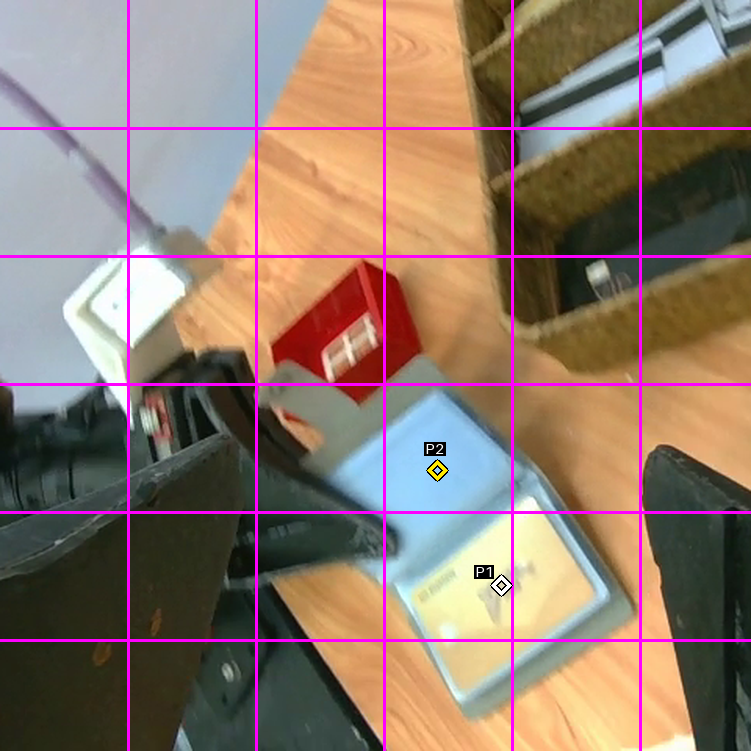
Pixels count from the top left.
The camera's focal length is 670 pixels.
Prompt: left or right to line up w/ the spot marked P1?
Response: right

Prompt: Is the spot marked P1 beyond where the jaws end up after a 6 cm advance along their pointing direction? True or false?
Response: false

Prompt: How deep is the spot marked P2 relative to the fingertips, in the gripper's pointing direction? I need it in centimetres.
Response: about 8.2 cm

